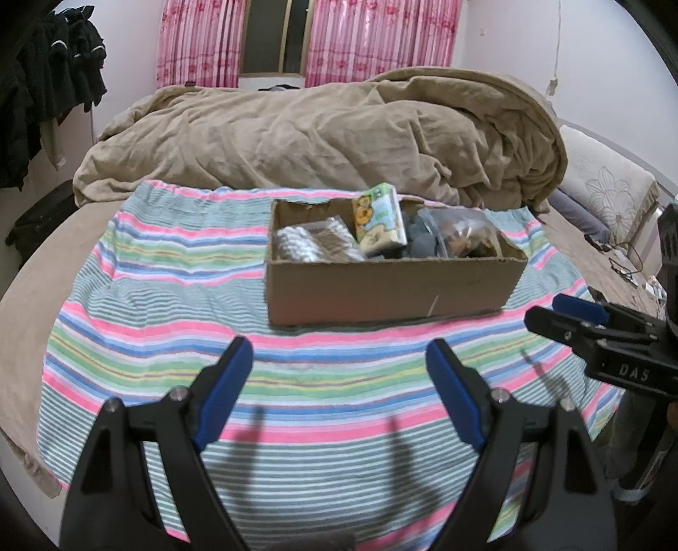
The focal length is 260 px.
Find the distance between the spot at (420, 237) and the spot at (349, 73). In metres, please.
2.689 metres
At what distance from the camera does the striped cloth near (169, 305) appear? In metres, please.
0.200 metres
Need depth of the spot at (349, 73) from the camera. In metres, please.
2.042 metres
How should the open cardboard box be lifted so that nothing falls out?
Keep it level, supported from below
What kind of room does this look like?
A bedroom
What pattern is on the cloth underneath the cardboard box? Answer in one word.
Stripes
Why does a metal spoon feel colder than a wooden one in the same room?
Metal conducts heat away faster
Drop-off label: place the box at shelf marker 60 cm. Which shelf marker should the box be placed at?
The box should go at the 60 cm shelf marker.
